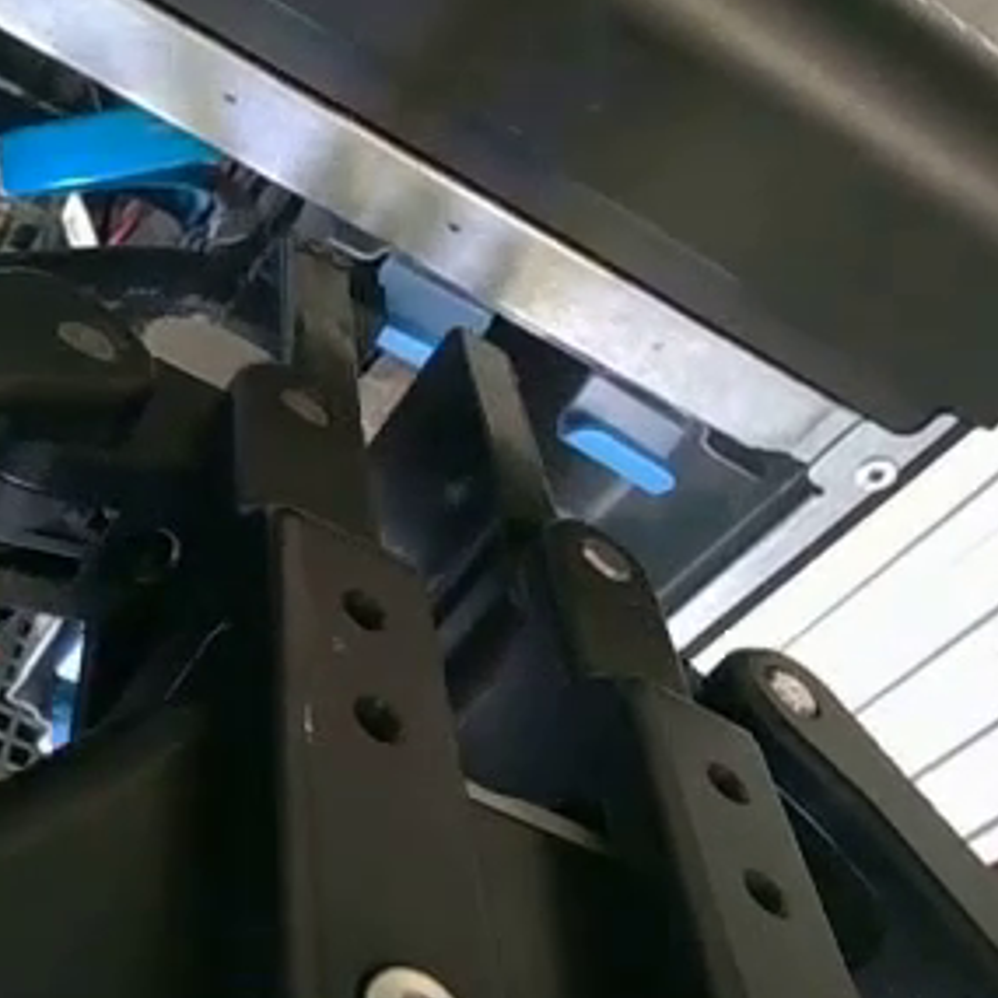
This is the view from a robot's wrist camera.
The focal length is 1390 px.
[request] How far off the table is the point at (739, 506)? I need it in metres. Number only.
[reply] 0.149
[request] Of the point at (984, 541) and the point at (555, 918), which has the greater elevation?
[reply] point at (555, 918)
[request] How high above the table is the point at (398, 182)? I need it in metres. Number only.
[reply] 0.156
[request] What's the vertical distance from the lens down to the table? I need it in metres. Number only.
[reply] 0.288
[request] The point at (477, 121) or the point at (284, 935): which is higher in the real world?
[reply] point at (284, 935)
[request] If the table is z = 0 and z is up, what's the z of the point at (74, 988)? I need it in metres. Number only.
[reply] 0.255
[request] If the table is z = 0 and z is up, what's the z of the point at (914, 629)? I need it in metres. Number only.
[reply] 0.000
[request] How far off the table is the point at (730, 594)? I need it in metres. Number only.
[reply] 0.157
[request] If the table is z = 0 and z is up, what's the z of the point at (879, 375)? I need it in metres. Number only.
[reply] 0.158
